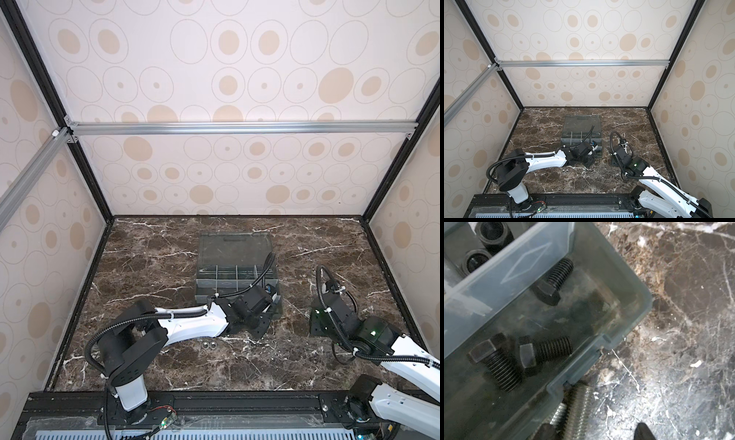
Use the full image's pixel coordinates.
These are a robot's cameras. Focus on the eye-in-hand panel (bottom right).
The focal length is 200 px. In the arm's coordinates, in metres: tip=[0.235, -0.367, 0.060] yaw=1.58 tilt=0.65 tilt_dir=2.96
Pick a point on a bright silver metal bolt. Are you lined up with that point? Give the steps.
Bright silver metal bolt: at (573, 433)
Where the gripper would land if it went straight down: (583, 414)
Error right in the image ≈ -0.007 m
Error up in the image ≈ -0.011 m
Image right, in the arm's axes = (cos(yaw), sin(yaw)) = (cos(1.58), sin(1.58)) = (-0.009, 1.000)
Image up, in the arm's axes = (-sin(yaw), cos(yaw)) = (-1.000, -0.009)
Move = error right · image right + error up · image up = -0.007 · (-0.009, 1.000) + (-0.011) · (-1.000, -0.009) = (0.011, -0.007) m
Target = tip + move = (0.235, -0.367) + (0.011, -0.007) = (0.246, -0.374) m
Length of the move = √(0.011² + (-0.007)²) = 0.013 m
Lined up (within 0.02 m)? 0.013 < 0.02, so yes
